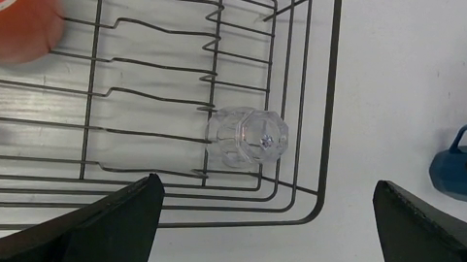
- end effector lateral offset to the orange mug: Left 153 mm
